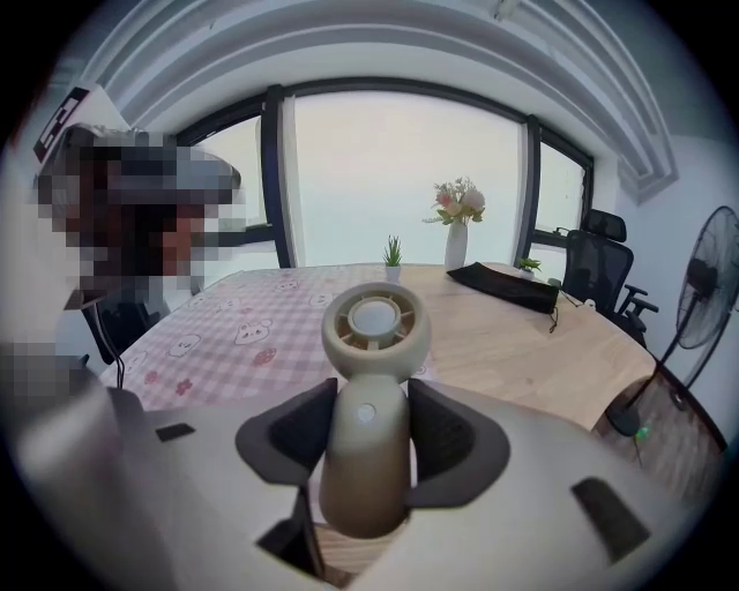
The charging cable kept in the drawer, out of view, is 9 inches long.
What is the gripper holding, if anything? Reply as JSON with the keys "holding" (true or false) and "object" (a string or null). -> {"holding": true, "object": "small beige handheld fan"}
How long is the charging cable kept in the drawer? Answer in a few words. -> 9 inches
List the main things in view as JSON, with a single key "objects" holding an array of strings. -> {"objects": ["gripper", "handheld fan", "table", "tablecloth", "vase of flowers", "potted plants", "black pouch", "office chair", "standing fan", "windows"]}
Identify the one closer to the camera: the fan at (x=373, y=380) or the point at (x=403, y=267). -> The fan at (x=373, y=380)
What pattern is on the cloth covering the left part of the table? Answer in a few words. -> Pink and white checks with cartoon animals
